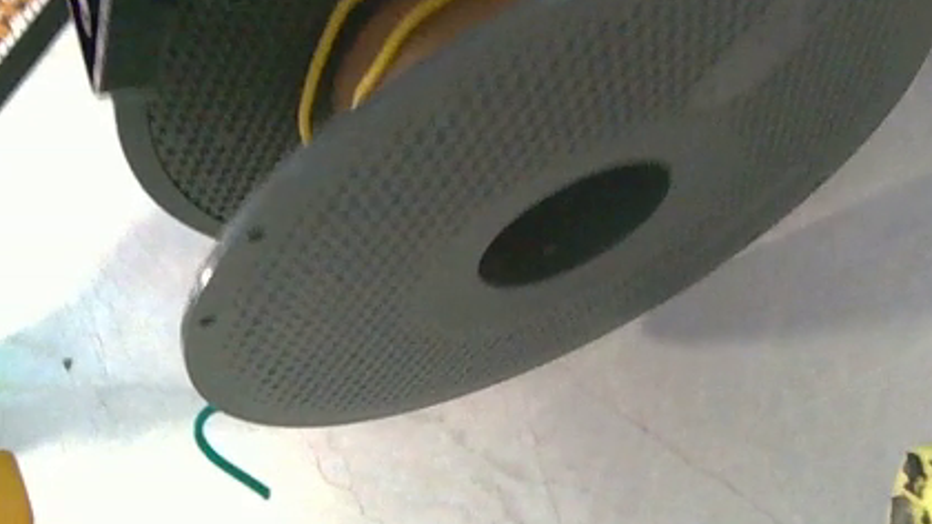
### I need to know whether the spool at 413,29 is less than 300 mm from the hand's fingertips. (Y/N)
Y

